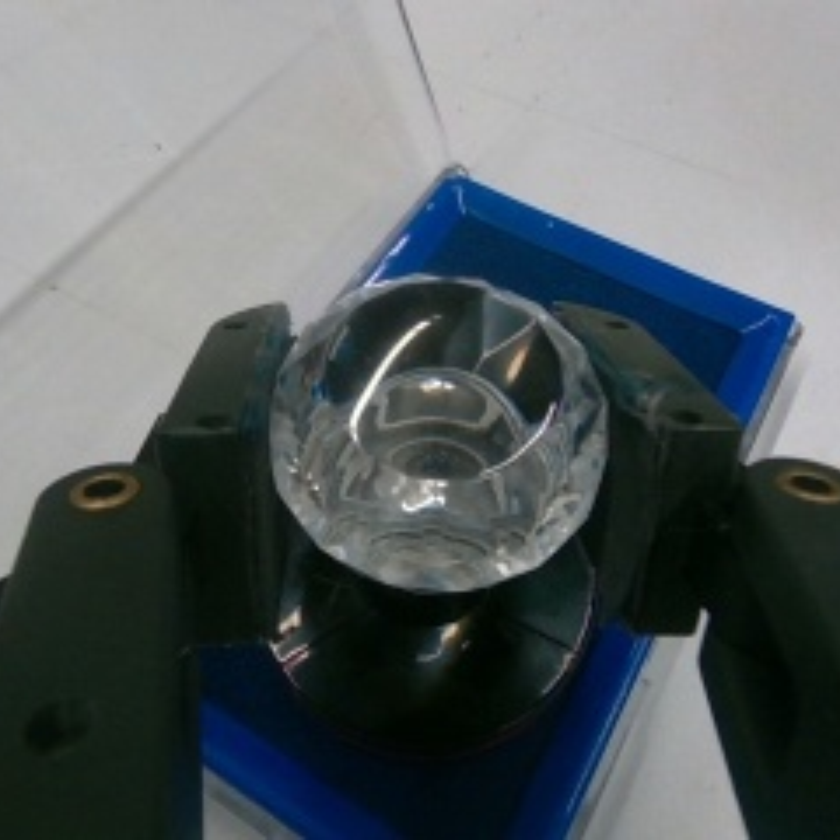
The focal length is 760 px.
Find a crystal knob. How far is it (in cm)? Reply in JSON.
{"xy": [439, 446], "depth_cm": 9.7}
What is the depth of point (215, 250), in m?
0.190
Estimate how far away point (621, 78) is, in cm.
22.4
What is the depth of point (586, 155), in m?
0.206
